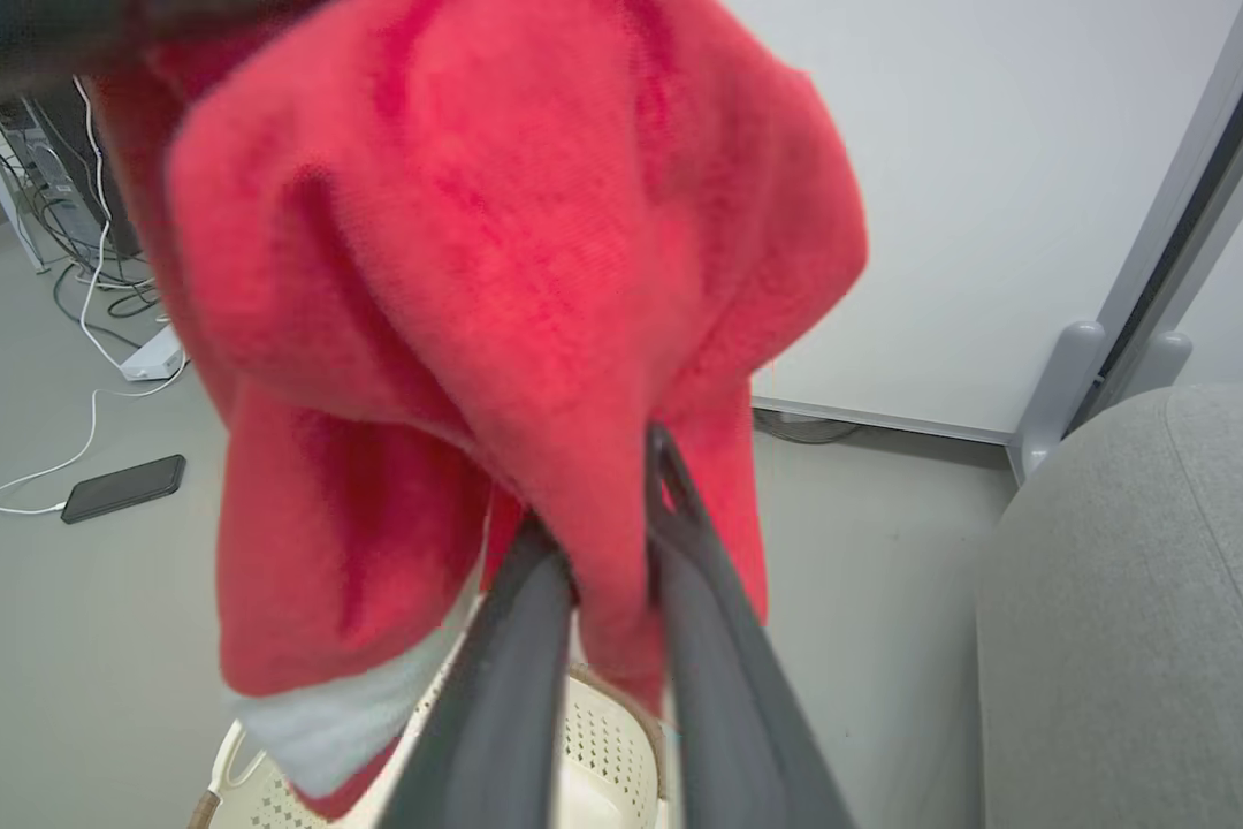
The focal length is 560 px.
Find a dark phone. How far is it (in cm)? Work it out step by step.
Pixel: (124, 487)
Edges: (62, 507), (185, 470)
Size in pixels = √((185 − 62)² + (507 − 470)²) = 128 px
True size ≈ 17.4 cm
Depth = focal length × true size / size in pixels = 560 × 17.4 / 128 = 76.1 cm
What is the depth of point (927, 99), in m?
0.488
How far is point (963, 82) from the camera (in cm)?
47.0
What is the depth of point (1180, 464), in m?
0.295
